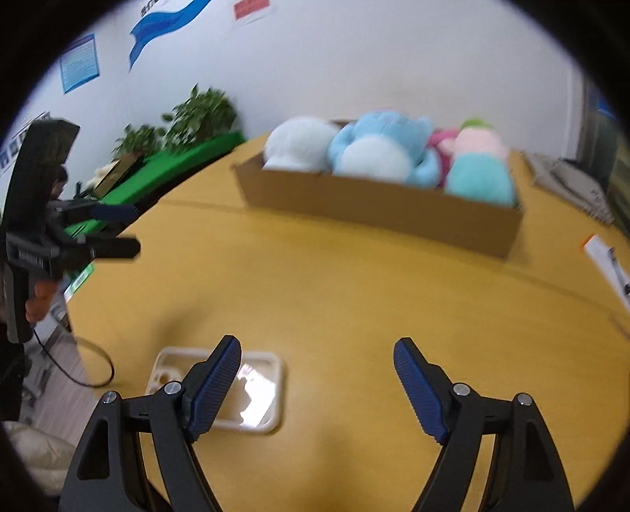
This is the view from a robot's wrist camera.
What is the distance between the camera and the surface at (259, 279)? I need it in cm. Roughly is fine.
29 cm
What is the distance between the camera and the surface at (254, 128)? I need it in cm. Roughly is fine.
115 cm
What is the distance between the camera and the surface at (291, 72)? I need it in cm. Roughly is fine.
84 cm
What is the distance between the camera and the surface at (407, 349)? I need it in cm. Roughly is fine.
10 cm
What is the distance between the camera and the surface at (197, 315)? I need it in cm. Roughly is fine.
26 cm
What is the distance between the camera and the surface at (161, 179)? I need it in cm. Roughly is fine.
90 cm
